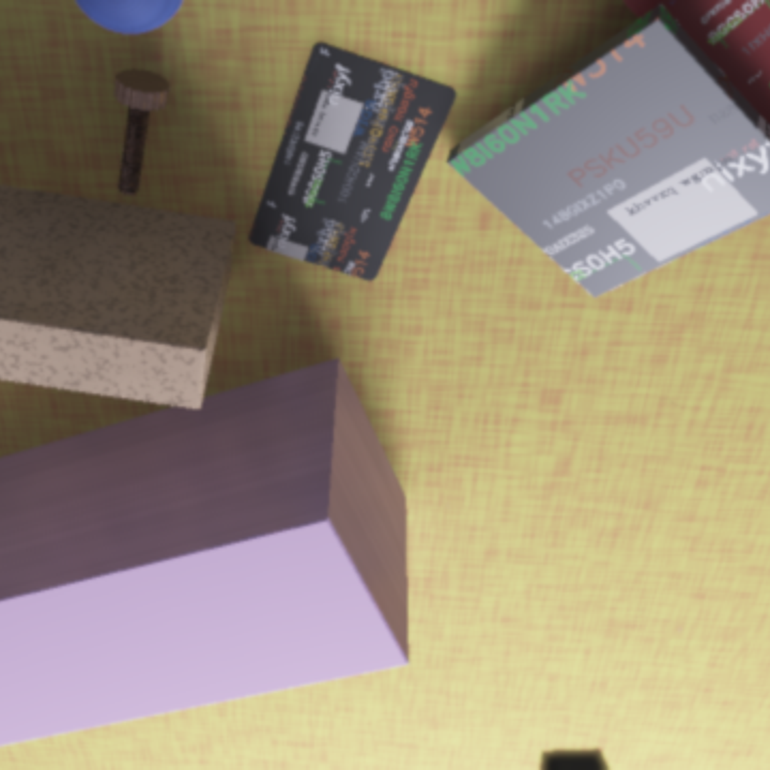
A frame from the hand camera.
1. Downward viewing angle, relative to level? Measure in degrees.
52
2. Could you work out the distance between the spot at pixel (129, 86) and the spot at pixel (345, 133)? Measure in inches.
3.1
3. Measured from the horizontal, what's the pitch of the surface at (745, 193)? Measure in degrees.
19
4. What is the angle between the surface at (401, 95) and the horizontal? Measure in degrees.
0
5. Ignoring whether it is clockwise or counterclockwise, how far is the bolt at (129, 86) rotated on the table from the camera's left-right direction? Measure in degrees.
74
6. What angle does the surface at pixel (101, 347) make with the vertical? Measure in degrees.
89
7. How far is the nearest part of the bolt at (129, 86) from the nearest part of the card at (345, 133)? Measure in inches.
1.7
